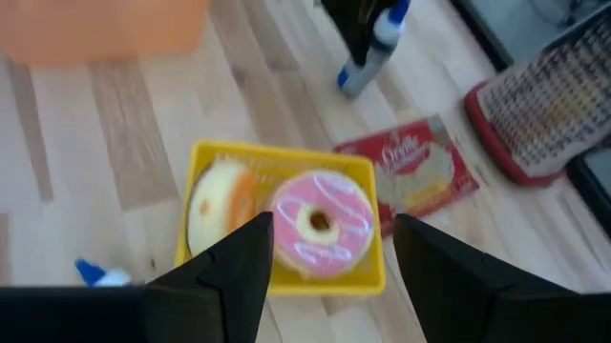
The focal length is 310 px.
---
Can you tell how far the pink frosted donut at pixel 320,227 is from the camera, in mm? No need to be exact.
Close to 240 millimetres.
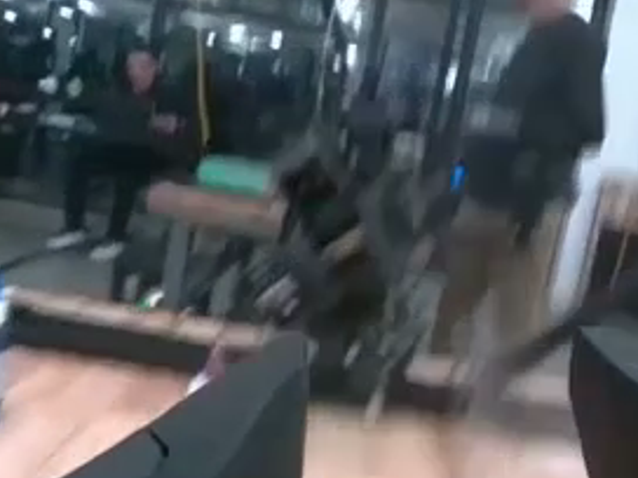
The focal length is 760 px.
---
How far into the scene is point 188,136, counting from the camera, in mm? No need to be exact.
The depth is 4594 millimetres.
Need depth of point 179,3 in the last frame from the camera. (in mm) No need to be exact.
4537 millimetres.
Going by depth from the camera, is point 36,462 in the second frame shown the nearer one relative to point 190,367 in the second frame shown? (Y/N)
Y
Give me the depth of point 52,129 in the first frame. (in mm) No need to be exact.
Roughly 269 millimetres from the viewpoint.
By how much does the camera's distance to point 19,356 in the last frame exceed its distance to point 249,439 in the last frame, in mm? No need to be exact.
Point 19,356 in the last frame is farther by 687 millimetres.
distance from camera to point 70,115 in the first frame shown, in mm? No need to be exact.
Around 278 millimetres.
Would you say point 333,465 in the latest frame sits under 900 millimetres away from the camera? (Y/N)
Y
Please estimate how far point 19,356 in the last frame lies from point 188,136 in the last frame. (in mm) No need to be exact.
Somewhere around 3930 millimetres.
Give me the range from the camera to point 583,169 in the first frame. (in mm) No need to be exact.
Around 427 millimetres.
